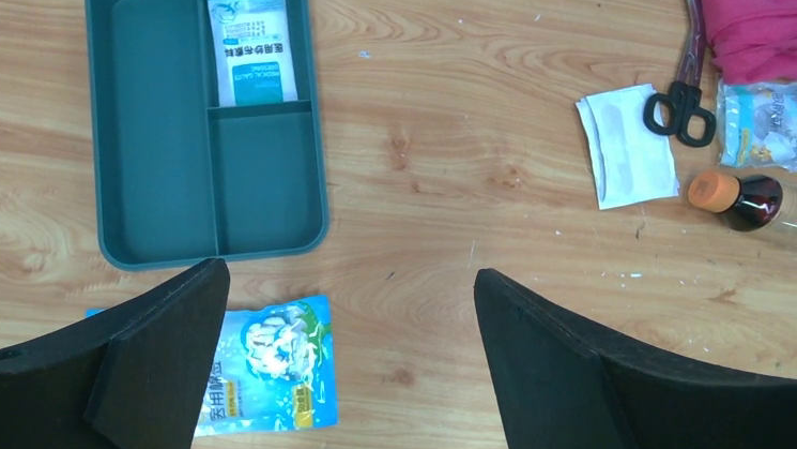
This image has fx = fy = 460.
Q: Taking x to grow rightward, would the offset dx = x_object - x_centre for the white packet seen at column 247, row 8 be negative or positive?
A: negative
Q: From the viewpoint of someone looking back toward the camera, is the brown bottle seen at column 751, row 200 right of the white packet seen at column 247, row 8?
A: no
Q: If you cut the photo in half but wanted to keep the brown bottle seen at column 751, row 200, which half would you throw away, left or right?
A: left
